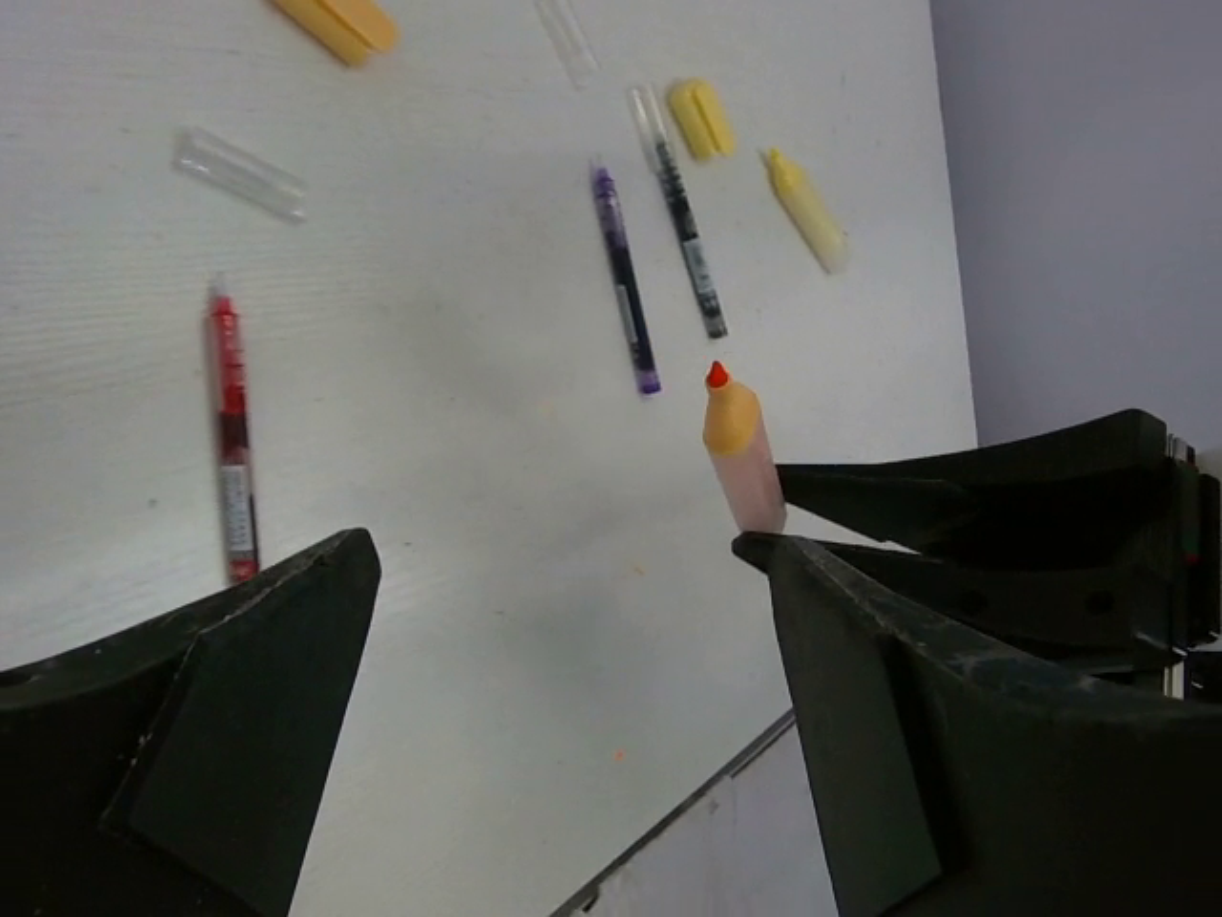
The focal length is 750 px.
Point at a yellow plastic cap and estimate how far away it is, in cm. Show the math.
Location: (694, 100)
Edge pixels: (684, 80), (717, 153)
Apparent span = √((717 − 684)² + (153 − 80)²) = 80 px
True span ≈ 4.2 cm
Distance from the camera = focal length × true span / apparent span = 750 × 4.2 / 80 = 39.4 cm
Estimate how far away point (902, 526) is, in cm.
26.9
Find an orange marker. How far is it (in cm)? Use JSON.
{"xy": [736, 438], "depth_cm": 21.5}
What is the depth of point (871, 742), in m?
0.095
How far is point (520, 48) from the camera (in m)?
0.341
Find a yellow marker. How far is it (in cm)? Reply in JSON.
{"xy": [799, 199], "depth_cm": 47.7}
